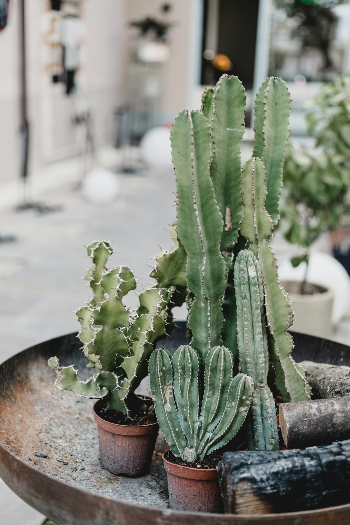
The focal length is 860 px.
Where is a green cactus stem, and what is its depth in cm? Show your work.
Location: (200, 228)
Opposite edges: (189, 112), (204, 360)
Span in pixels = √((204 - 189)² + (360 - 112)²) = 248 px
Actual span ≈ 41.2 cm
Distance from the camera = focal length × actual span / span in pixels = 860 × 41.2 / 248 = 142.9 cm
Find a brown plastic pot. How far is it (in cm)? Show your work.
Location: (125, 446)
Opposite edges: (93, 414), (149, 464)
Span in pixels = √((149 - 93)² + (464 - 414)²) = 75 px
Actual span ≈ 13.4 cm
Distance from the camera = focal length × actual span / span in pixels = 860 × 13.4 / 75 = 153.7 cm
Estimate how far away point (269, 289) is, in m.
1.483
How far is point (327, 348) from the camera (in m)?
1.793
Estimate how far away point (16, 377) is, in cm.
164.9
